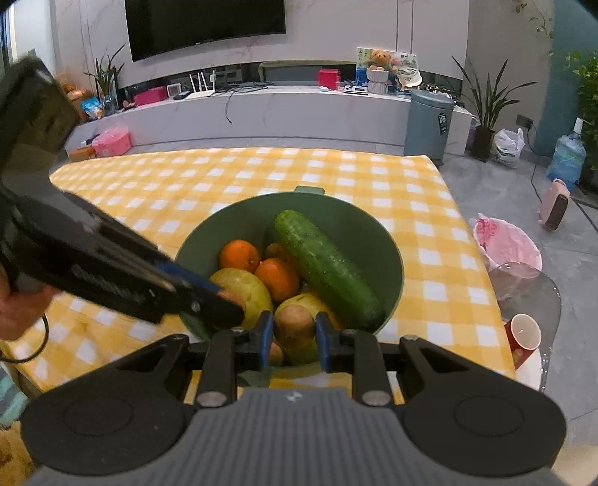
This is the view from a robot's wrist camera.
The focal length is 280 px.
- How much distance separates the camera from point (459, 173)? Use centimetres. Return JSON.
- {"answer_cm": 134.2}
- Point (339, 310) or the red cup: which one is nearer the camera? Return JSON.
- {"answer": "point (339, 310)"}
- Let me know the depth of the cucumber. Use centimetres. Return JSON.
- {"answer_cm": 20.8}
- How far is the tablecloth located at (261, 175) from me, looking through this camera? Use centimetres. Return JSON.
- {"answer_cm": 48.6}
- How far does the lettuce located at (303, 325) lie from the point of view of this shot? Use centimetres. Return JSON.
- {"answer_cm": null}
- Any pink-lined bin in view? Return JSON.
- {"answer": true}
